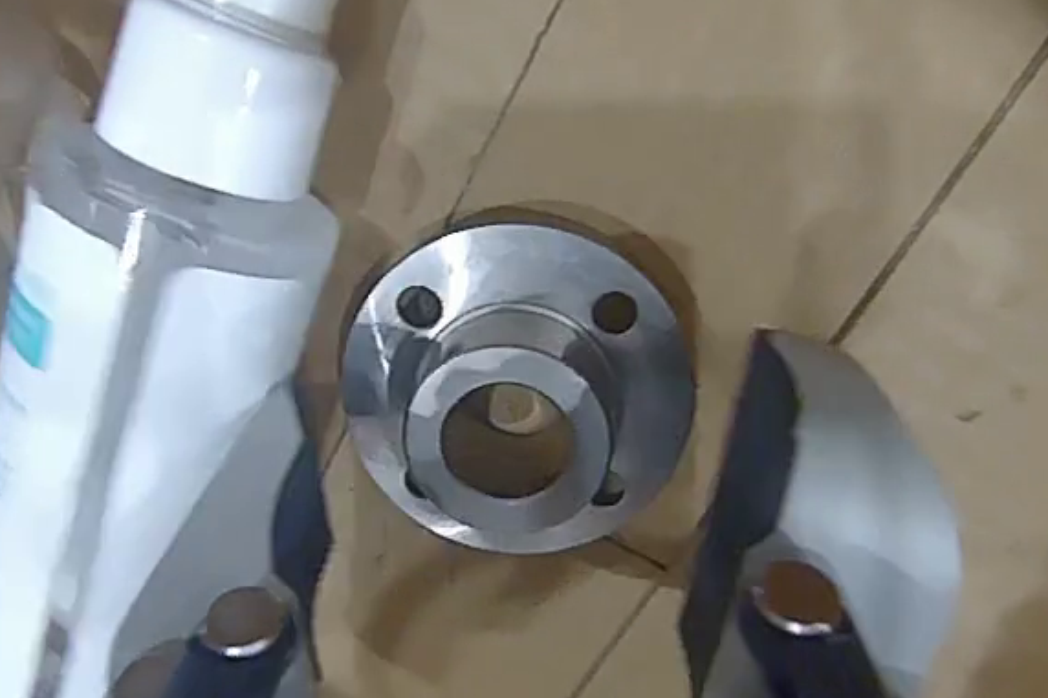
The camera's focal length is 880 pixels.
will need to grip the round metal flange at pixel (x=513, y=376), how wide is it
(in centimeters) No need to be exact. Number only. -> 5
